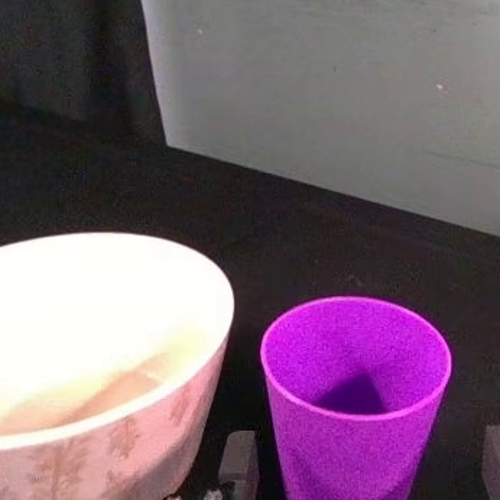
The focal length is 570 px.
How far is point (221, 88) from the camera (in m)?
0.923
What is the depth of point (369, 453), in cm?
17.0
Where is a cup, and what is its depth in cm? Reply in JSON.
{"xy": [356, 418], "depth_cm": 16.3}
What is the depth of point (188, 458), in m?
0.223
